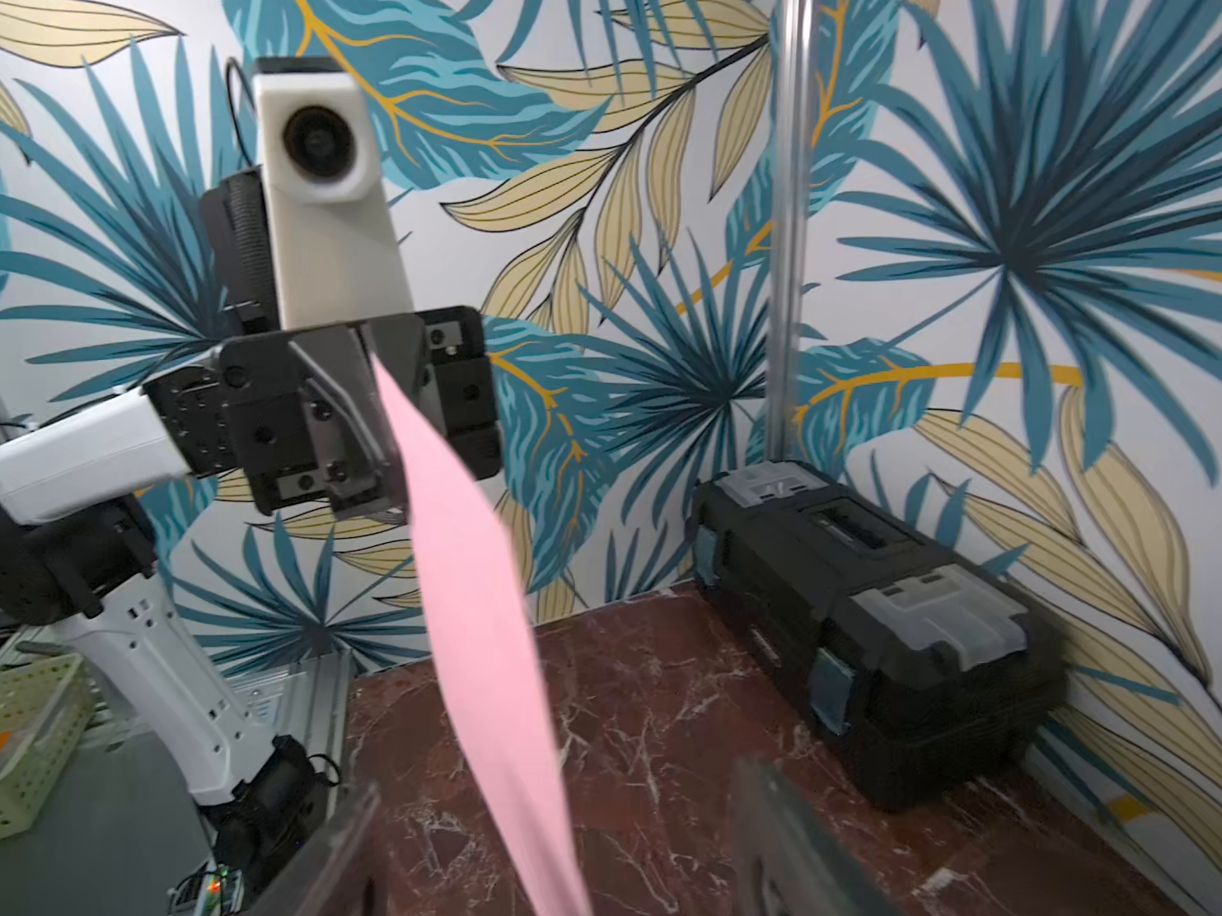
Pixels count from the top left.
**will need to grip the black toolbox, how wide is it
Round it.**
Maybe 24cm.

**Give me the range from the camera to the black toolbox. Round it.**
Estimated at 49cm.

